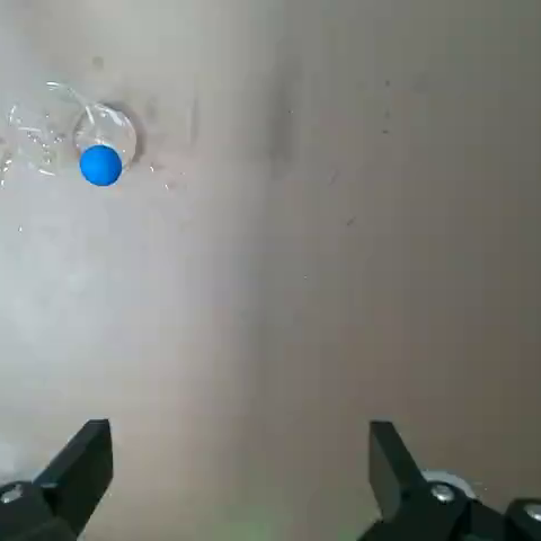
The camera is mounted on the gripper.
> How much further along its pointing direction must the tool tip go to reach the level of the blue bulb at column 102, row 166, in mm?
around 220 millimetres
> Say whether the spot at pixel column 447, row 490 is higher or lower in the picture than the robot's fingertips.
lower
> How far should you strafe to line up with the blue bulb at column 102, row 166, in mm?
left: 130 millimetres
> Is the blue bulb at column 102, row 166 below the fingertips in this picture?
no
